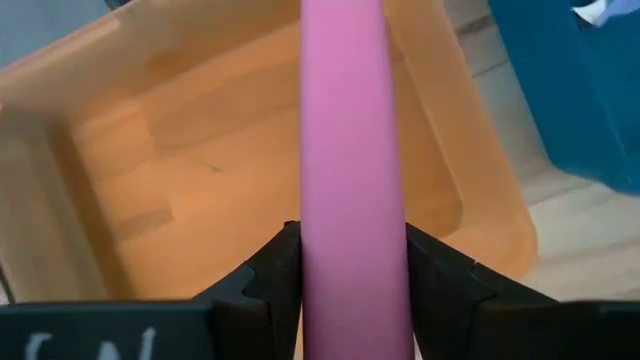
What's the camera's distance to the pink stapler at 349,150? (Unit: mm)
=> Somewhere near 96 mm.
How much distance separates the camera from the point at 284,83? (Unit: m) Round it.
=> It's 0.21 m away.
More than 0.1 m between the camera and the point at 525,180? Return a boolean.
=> True
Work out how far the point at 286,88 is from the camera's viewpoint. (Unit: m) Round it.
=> Maybe 0.21 m.
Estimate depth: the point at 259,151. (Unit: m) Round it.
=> 0.22 m, roughly.
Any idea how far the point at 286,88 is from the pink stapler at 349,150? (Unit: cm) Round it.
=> Just about 13 cm.
